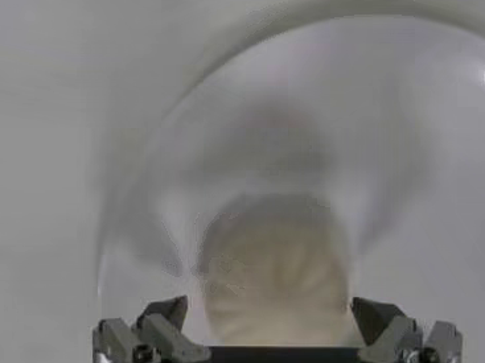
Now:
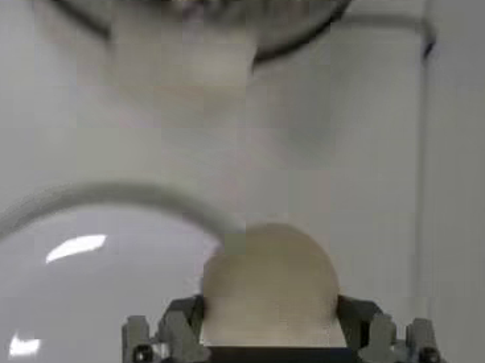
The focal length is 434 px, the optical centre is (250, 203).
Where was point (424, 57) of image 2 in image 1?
out of view
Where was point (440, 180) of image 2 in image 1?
out of view
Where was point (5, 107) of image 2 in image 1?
out of view
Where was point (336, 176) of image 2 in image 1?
out of view
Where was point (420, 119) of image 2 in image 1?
out of view
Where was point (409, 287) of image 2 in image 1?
out of view
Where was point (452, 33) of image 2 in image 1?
out of view
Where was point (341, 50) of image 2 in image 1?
out of view
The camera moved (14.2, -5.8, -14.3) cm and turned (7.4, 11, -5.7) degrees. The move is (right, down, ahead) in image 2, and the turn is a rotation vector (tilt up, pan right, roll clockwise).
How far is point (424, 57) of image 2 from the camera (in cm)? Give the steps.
In image 1: out of view, so can't triangulate
Estimated depth ≈ 53.0 cm
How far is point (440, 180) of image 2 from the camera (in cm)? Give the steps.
In image 1: out of view, so can't triangulate
Estimated depth ≈ 52.0 cm
